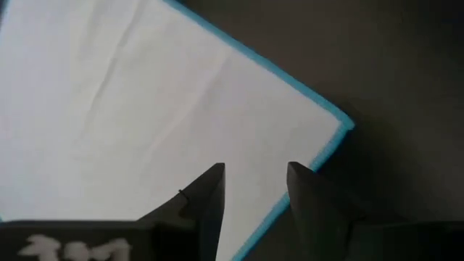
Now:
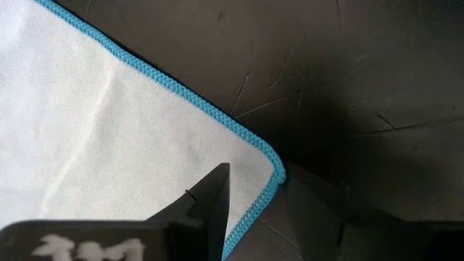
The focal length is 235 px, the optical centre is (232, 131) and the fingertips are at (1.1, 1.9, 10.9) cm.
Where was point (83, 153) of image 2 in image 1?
[189, 112]
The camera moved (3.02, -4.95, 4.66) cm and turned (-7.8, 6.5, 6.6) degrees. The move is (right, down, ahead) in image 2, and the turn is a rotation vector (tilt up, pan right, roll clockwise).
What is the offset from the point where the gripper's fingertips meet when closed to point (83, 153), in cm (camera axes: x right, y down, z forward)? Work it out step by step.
Same point in image 1: (189, 112)
Lens distortion: small
With the camera's turn undone = (189, 112) rotated by (7.8, -6.5, -6.6) degrees = (156, 85)
Disparity in x = 156 - 83 = 73 px
Pixels from centre = 156 - 232 = -76 px
Depth = (focal length · move right - pixels from centre · move ahead) / disparity = (235 · 3.02 - (-76) · 4.66) / 73 = (709.7 - (-354.16)) / 73 = 1063.86 / 73 = 14.6 cm
Right of the camera = (x - centre x) · depth / focal length = (83 - 232) · 14.6 / 235 = -9.3 cm
Down from the camera = (y - centre y) · depth / focal length = (153 - 131) · 14.6 / 235 = 1.4 cm
Offset = (right, down, depth) - fingertips = (-9.3, 1.4, 14.6) - (1.1, 1.9, 10.9) = (-10.4, -0.5, 3.7) cm
If I closed now, would that point be between the fingertips? no
